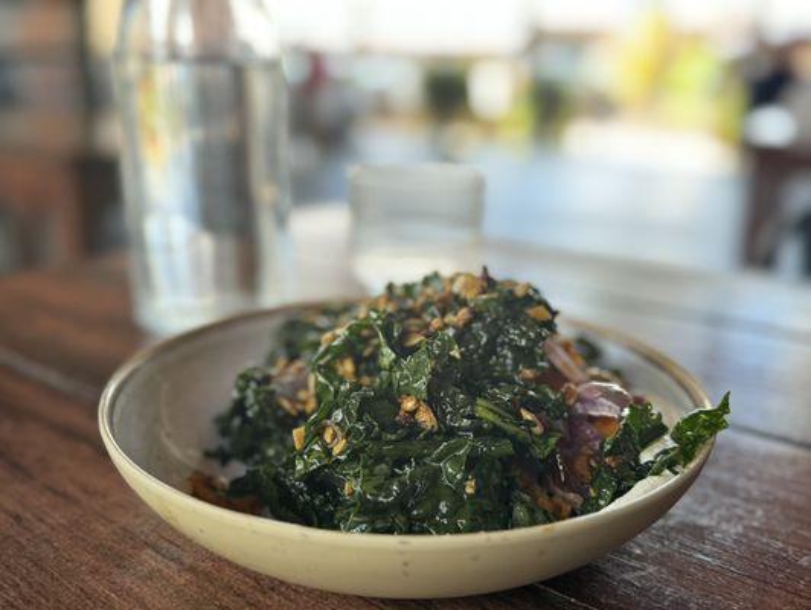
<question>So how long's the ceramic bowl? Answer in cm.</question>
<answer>It's 18.1 cm long.</answer>
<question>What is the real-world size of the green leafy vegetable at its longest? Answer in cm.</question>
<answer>17.9 cm end to end.</answer>
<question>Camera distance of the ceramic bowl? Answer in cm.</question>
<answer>Maybe 39.9 cm.</answer>
